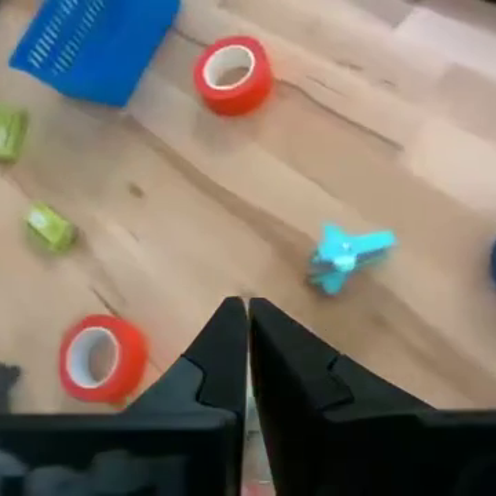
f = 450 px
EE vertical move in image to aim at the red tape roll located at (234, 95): up
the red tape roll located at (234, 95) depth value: 35.6cm
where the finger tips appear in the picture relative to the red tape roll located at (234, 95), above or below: below
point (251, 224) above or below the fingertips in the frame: above
